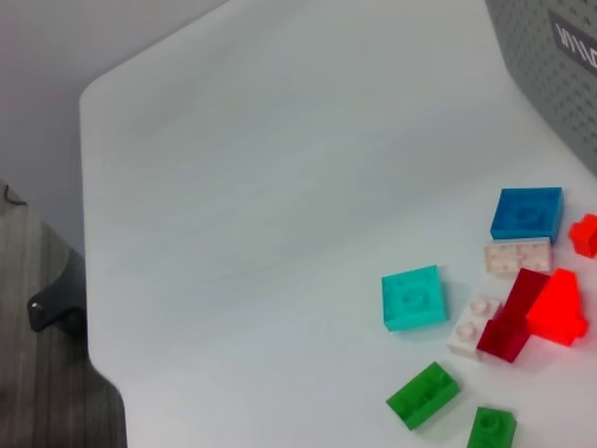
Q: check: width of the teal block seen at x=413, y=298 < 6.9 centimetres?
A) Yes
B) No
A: A
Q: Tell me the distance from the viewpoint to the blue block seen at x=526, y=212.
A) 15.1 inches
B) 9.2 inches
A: A
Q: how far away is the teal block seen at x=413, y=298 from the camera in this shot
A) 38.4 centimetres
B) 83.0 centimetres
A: A
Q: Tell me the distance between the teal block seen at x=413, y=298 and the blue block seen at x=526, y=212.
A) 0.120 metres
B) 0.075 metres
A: B
